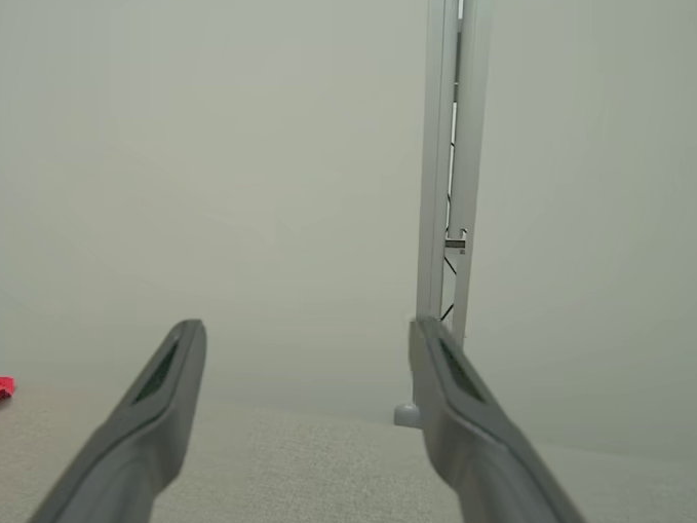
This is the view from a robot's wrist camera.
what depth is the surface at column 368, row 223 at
686mm
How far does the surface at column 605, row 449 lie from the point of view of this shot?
694mm
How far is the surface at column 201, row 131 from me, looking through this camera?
703mm
